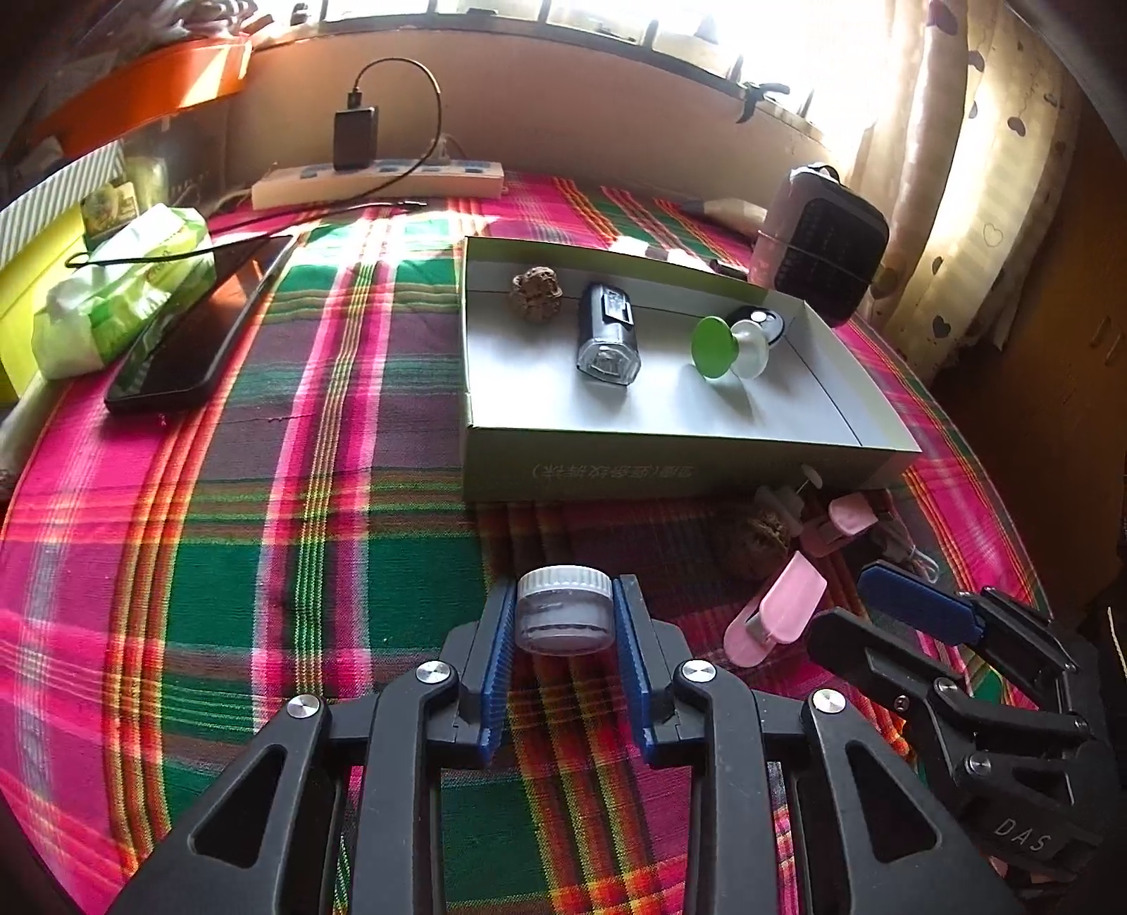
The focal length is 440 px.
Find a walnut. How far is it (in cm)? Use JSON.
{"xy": [536, 294], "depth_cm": 19.8}
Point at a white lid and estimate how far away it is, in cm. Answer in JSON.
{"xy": [565, 578], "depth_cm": 10.9}
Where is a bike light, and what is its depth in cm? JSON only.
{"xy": [606, 338], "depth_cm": 18.7}
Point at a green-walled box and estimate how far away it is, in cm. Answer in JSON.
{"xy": [662, 465], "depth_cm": 14.5}
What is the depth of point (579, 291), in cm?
23.7
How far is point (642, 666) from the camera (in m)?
0.081
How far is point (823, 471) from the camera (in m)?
0.170
